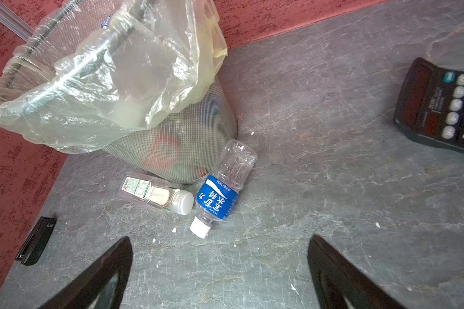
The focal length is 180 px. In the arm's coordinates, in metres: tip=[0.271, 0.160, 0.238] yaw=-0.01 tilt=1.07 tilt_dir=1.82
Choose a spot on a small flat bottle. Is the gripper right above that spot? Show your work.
Small flat bottle: pixel (154, 193)
Going straight down, the gripper lands at: (279, 256)
Offset right in the picture ≈ -0.204 m
Offset up in the picture ≈ 0.098 m
Picture right, in the arm's axes = (cos(yaw), sin(yaw)) = (cos(-0.01), sin(-0.01)) = (1.000, -0.010)
Picture up, in the arm's axes = (-sin(yaw), cos(yaw)) = (0.010, 1.000)
Move = offset right * picture right + offset up * picture up = -0.204 * (1.000, -0.010) + 0.098 * (0.010, 1.000) = (-0.203, 0.100) m
Target = tip + move = (0.271, 0.160) + (-0.203, 0.100) = (0.068, 0.260) m
Length of the move = sqrt((-0.203)^2 + 0.100^2) = 0.226 m
Lined up (within 0.02 m)? 0.226 >= 0.02, so no
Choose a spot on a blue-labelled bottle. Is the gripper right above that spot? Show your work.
Blue-labelled bottle: pixel (218, 193)
Going straight down, the gripper lands at: (279, 256)
Offset right in the picture ≈ -0.071 m
Offset up in the picture ≈ 0.080 m
Picture right, in the arm's axes = (cos(yaw), sin(yaw)) = (cos(-0.01), sin(-0.01)) = (1.000, -0.010)
Picture up, in the arm's axes = (-sin(yaw), cos(yaw)) = (0.010, 1.000)
Move = offset right * picture right + offset up * picture up = -0.071 * (1.000, -0.010) + 0.080 * (0.010, 1.000) = (-0.070, 0.081) m
Target = tip + move = (0.271, 0.160) + (-0.070, 0.081) = (0.201, 0.241) m
Length of the move = sqrt((-0.070)^2 + 0.081^2) = 0.107 m
Lined up (within 0.02 m)? 0.107 >= 0.02, so no
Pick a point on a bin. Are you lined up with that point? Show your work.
Bin: pixel (185, 142)
Going straight down, the gripper lands at: (279, 256)
Offset right in the picture ≈ -0.096 m
Offset up in the picture ≈ 0.140 m
Picture right, in the arm's axes = (cos(yaw), sin(yaw)) = (cos(-0.01), sin(-0.01)) = (1.000, -0.010)
Picture up, in the arm's axes = (-sin(yaw), cos(yaw)) = (0.010, 1.000)
Move = offset right * picture right + offset up * picture up = -0.096 * (1.000, -0.010) + 0.140 * (0.010, 1.000) = (-0.095, 0.141) m
Target = tip + move = (0.271, 0.160) + (-0.095, 0.141) = (0.176, 0.301) m
Length of the move = sqrt((-0.095)^2 + 0.141^2) = 0.170 m
Lined up (within 0.02 m)? 0.170 >= 0.02, so no
